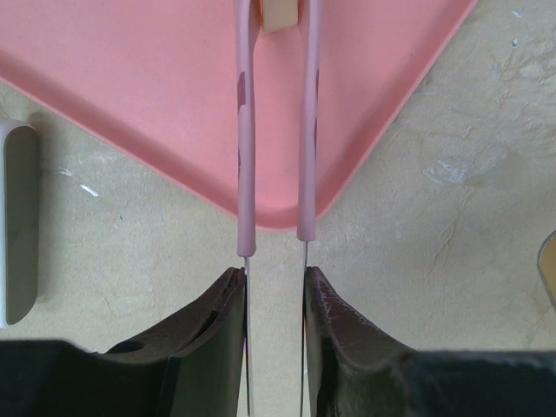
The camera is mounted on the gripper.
Find the distance between pixel (466,168) and the camera. (Unit: cm) I'd estimate 20.0 cm.
Could you estimate how far pixel (287,134) is from the camera, in cm? The camera is 19.1 cm from pixel (287,134).
Estimate the camera's range to pixel (327,334). (Unit: cm) Its depth is about 7.9 cm.
Tell me how far it is between pixel (327,334) and pixel (392,195). (Unit: cm) It comes to 13.9 cm.
How far off is pixel (162,85) from whoever took this picture, in cm? I'd say 18.2 cm.
